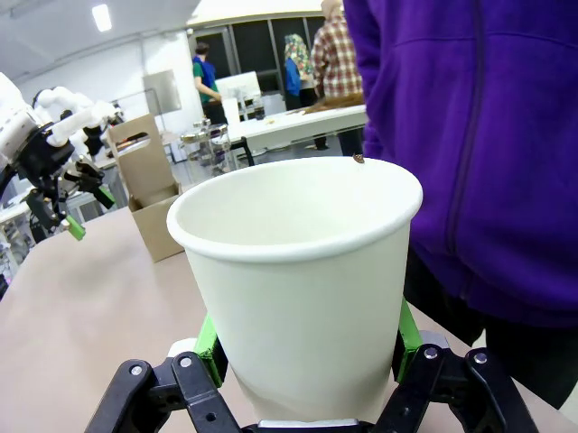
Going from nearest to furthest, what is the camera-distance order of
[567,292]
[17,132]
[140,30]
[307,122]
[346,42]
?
[567,292]
[17,132]
[307,122]
[346,42]
[140,30]

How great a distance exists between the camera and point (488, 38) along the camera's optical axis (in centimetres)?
17.5

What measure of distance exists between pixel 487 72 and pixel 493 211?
10.3cm

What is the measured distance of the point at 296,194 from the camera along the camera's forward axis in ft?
0.49

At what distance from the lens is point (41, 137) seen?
1.177ft

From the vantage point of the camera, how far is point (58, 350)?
1.074 feet

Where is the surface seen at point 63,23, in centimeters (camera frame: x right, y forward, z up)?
(-298.2, 300.1, 265.2)

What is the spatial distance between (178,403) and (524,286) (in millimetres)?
255

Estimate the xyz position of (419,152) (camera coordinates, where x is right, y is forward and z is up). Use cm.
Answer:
(11.2, 26.5, 6.2)

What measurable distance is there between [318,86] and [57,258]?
2.30 meters

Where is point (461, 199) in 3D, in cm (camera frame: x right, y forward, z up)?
(13.5, 23.5, 1.9)

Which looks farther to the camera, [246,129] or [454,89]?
[246,129]

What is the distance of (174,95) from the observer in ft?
18.42

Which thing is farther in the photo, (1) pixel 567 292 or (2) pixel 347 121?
(2) pixel 347 121

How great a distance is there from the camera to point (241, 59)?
5.74 m

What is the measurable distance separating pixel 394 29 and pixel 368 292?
10.46 inches

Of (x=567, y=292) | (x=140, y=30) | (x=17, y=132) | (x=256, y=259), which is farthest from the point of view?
(x=140, y=30)

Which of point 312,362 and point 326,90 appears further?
point 326,90

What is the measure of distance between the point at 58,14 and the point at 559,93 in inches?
183.10

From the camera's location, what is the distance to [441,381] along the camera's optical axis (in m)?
0.09

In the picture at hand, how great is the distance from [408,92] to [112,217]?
0.77 metres

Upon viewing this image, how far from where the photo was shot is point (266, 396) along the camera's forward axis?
0.11 metres

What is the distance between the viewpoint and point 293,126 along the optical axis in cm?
160.5
